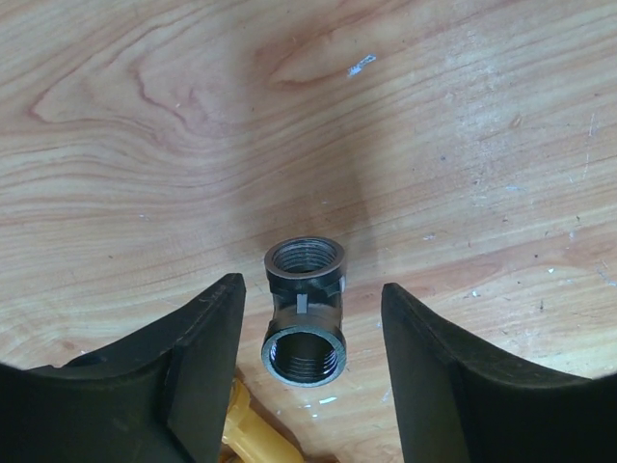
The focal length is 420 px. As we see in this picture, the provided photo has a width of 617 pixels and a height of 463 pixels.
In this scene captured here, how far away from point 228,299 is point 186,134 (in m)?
0.060

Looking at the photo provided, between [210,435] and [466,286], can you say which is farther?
[466,286]

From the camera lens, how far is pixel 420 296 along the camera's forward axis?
0.549 ft

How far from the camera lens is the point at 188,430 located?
8.4 cm

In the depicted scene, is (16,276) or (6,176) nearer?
(6,176)

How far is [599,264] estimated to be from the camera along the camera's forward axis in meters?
0.154

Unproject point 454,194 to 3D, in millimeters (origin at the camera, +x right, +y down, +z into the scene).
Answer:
(51, -13, 145)

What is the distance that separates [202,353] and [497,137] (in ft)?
0.366

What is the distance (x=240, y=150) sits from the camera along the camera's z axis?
0.143 meters

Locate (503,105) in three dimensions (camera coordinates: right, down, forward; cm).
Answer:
(6.1, -4.0, 13.0)

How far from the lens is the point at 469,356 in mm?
80

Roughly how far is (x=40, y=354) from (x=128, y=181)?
0.366 feet

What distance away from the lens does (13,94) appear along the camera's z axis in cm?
14.0

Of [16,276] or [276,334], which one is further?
[16,276]

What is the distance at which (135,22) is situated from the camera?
0.126 meters

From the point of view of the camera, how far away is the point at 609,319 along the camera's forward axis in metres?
0.166

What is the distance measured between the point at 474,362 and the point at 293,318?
0.059 meters
